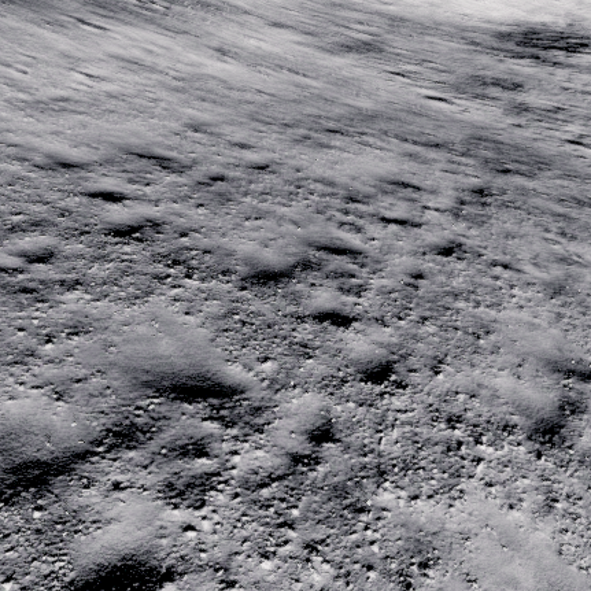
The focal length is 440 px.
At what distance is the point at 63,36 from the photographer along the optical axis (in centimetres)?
1245

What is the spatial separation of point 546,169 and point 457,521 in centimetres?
1403

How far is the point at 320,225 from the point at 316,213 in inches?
17.8

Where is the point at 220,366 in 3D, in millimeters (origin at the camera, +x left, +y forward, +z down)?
(863, 4802, 818)

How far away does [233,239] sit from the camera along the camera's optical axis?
7.08 meters

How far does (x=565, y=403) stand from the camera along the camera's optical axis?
6205 mm

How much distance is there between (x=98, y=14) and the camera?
589 inches

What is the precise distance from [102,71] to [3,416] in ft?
34.7

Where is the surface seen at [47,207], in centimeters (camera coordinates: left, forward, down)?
(367, 629, -127)

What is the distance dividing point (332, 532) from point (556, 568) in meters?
2.21

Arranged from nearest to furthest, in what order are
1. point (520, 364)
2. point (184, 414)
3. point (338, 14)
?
point (184, 414), point (520, 364), point (338, 14)

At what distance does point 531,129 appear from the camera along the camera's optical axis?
19222mm

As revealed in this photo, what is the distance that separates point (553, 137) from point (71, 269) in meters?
19.3

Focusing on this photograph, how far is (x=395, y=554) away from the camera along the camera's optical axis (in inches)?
145

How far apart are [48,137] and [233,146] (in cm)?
382

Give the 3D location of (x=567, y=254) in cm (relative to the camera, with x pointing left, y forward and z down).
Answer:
(-576, 1037, -78)

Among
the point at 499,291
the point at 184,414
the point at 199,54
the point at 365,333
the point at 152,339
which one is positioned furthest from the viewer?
the point at 199,54

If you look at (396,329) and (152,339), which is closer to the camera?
(152,339)

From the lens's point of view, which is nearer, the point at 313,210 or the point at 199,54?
the point at 313,210

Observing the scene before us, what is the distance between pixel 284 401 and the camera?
469 centimetres

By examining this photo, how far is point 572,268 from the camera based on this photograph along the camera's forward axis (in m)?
9.90

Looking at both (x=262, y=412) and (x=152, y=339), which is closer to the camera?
(x=262, y=412)

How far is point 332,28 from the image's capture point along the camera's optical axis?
26.7 metres
